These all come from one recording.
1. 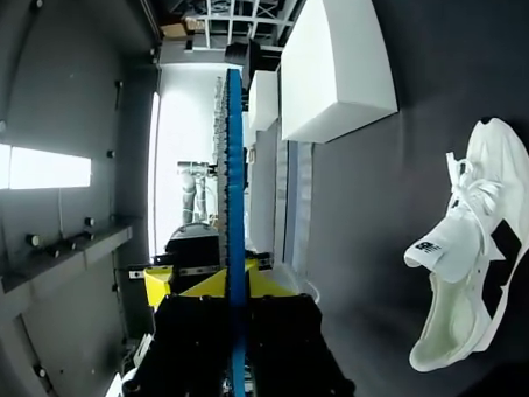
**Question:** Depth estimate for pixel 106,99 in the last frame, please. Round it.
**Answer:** 357 centimetres

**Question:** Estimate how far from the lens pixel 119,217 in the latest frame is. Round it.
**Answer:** 429 centimetres

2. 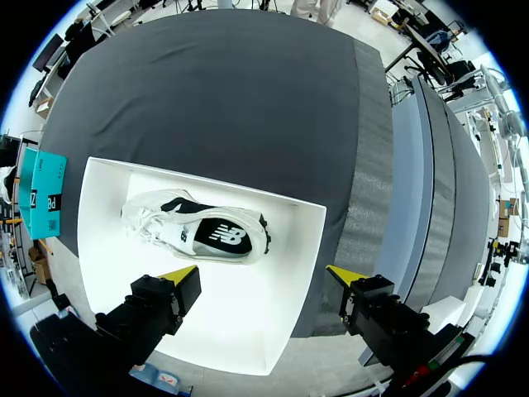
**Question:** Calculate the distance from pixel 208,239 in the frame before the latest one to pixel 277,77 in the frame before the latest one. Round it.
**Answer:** 142 centimetres

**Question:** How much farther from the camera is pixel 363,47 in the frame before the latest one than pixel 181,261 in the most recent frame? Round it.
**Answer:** 6 centimetres

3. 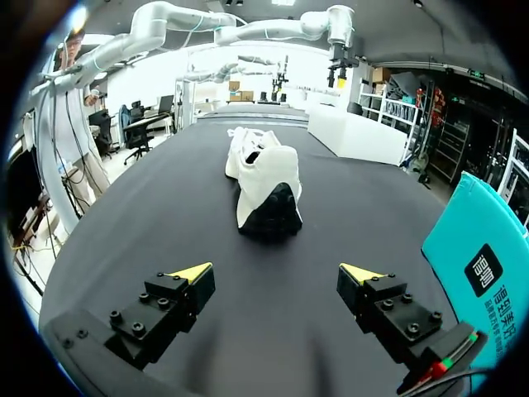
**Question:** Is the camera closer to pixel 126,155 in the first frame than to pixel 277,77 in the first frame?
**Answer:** no

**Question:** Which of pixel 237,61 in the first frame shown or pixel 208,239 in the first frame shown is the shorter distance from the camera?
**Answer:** pixel 208,239 in the first frame shown

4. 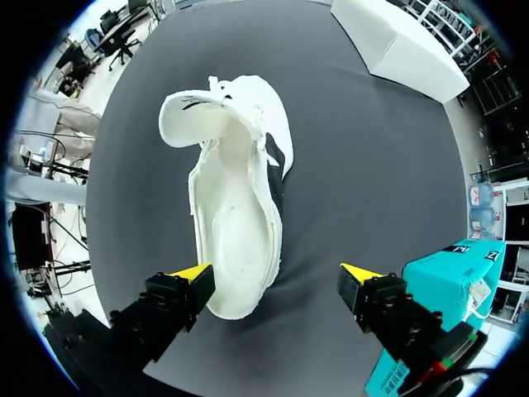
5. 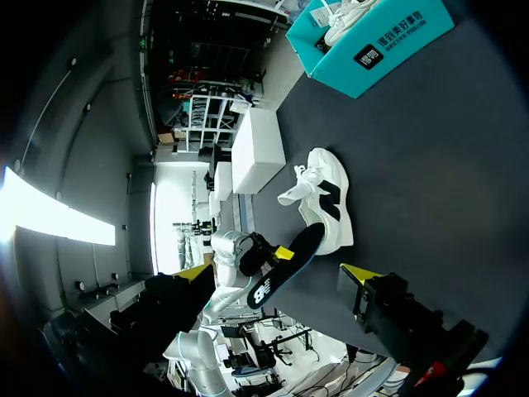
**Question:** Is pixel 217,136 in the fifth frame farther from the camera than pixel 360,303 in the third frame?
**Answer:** yes

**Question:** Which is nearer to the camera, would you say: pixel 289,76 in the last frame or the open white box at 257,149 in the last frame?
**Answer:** the open white box at 257,149 in the last frame

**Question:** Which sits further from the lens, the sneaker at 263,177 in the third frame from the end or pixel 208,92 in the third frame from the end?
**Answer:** pixel 208,92 in the third frame from the end

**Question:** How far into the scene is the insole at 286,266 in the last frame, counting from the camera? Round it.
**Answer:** 37 centimetres

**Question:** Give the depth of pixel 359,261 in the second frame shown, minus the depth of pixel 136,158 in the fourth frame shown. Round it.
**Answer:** 12 centimetres

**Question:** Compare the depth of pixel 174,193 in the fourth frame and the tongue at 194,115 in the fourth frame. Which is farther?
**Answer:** pixel 174,193 in the fourth frame

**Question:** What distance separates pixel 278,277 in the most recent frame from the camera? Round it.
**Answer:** 35 centimetres

